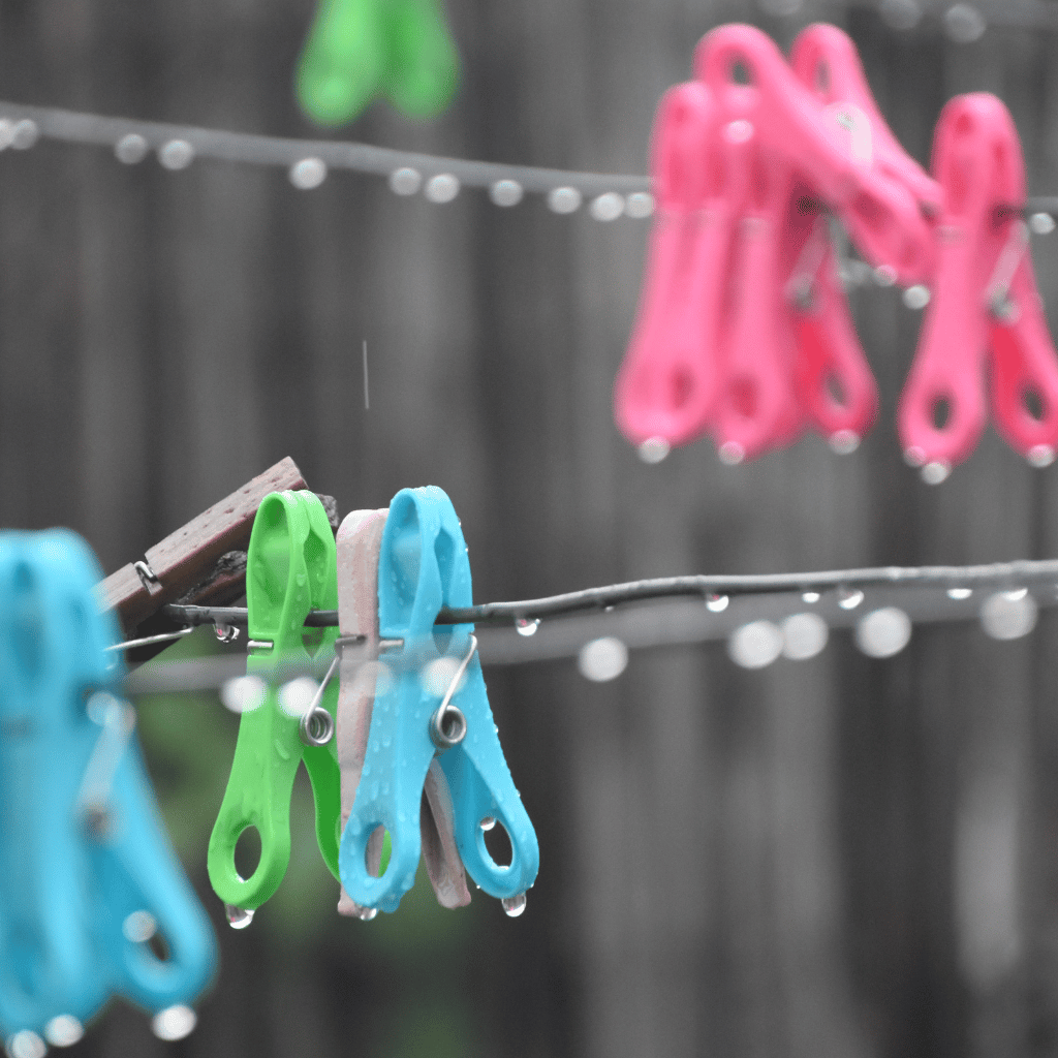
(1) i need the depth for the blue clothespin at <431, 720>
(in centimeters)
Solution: 34.1 centimeters
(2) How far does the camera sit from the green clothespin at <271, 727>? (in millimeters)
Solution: 349 millimeters
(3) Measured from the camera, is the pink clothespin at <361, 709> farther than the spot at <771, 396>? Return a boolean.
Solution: false
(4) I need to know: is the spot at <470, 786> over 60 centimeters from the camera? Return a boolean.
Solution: false
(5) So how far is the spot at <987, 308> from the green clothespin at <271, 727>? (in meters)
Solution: 0.169 meters
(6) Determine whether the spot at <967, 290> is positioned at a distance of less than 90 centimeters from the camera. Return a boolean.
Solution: true
